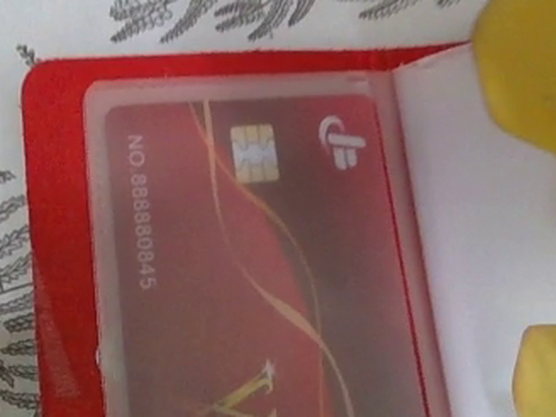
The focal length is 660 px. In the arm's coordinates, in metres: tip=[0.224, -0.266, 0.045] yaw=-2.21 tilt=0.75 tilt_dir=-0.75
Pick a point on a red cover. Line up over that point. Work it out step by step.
Red cover: pixel (73, 405)
Spot straight below the gripper: (219, 356)
Gap right in the picture ≈ -0.025 m
Gap up in the picture ≈ -0.008 m
Picture right, in the arm's axes = (cos(yaw), sin(yaw)) = (cos(-2.21), sin(-2.21)) = (-0.597, -0.803)
Picture up, in the arm's axes = (-sin(yaw), cos(yaw)) = (0.803, -0.597)
Move = gap right · picture right + gap up · picture up = -0.025 · (-0.597, -0.803) + (-0.008) · (0.803, -0.597) = (0.009, 0.025) m
New position = tip + move = (0.224, -0.266) + (0.009, 0.025) = (0.233, -0.241) m
Distance to move = √(0.009² + 0.025²) = 0.027 m
Lined up already (within 0.02 m)? 0.027 ≥ 0.02, so no
